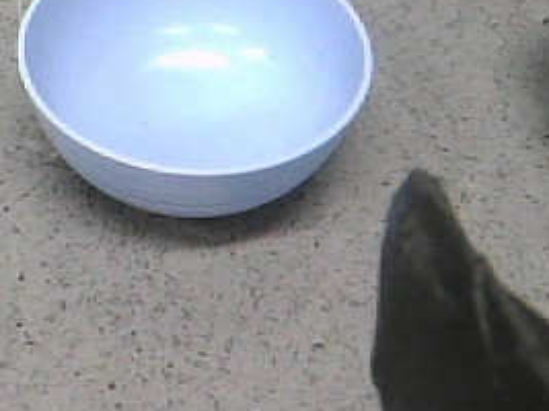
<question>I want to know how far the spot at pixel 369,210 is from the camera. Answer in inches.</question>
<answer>15.9 in.</answer>
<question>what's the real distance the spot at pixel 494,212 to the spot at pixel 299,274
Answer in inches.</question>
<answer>3.3 in.</answer>
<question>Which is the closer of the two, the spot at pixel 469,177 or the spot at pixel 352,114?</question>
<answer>The spot at pixel 352,114.</answer>
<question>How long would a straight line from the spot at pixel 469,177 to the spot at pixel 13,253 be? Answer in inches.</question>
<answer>7.2 in.</answer>
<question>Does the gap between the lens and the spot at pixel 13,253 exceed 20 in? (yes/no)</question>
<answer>No.</answer>
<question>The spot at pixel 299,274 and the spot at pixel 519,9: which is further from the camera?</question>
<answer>The spot at pixel 519,9.</answer>
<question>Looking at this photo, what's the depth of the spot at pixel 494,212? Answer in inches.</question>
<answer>16.1 in.</answer>
